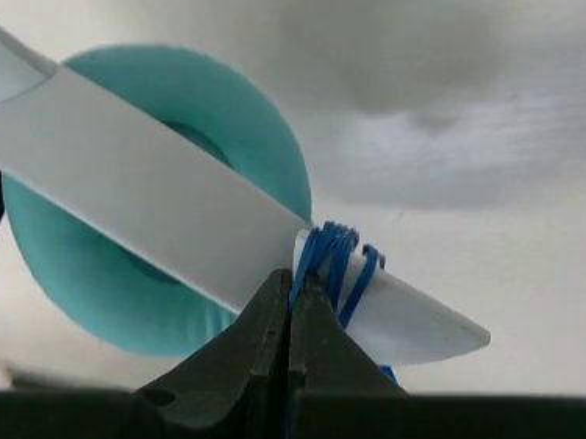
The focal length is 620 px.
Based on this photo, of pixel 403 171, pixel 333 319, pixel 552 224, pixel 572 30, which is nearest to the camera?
pixel 333 319

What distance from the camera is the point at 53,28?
13.37 inches

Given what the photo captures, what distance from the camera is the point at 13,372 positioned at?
2.077 feet

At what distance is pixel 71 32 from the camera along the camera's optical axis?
1.101 feet

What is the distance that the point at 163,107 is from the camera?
17.1cm

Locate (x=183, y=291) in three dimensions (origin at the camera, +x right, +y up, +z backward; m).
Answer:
(-0.031, -0.020, -0.175)

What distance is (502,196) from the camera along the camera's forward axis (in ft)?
0.892

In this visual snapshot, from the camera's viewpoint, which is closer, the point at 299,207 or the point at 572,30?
the point at 299,207

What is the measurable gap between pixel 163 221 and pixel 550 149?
0.575 feet

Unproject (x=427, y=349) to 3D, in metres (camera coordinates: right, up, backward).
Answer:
(0.034, -0.033, -0.155)

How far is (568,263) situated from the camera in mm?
276

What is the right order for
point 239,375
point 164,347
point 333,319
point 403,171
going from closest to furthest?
1. point 239,375
2. point 333,319
3. point 164,347
4. point 403,171

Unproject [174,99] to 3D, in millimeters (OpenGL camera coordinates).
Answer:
(-33, 34, -173)

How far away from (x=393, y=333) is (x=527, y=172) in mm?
140

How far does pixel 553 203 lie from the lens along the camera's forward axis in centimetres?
26.2

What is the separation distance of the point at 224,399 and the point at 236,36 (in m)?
0.241

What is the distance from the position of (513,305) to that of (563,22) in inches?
5.62

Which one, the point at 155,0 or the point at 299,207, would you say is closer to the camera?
the point at 299,207

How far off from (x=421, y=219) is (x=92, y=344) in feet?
1.112

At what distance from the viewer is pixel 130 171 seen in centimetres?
14.4

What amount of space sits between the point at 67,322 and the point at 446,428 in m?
0.532

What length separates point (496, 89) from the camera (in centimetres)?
24.6

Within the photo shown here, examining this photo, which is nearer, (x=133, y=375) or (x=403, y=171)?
(x=403, y=171)
